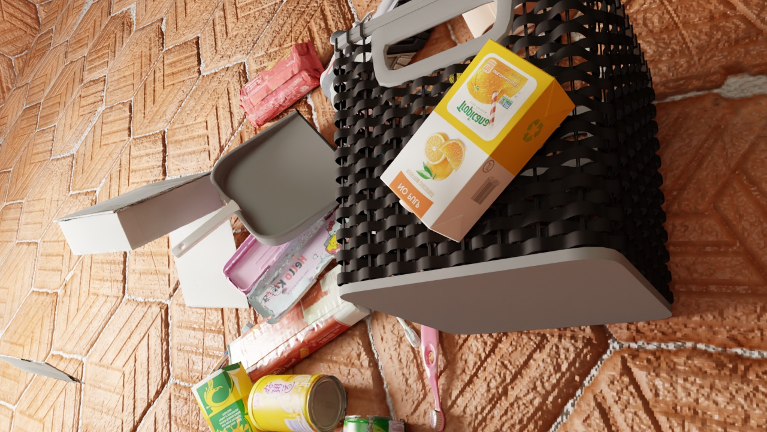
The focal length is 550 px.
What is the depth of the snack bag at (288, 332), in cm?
72.7
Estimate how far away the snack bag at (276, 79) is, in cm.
93.2
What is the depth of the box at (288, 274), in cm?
76.2
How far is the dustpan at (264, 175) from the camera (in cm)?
75.0
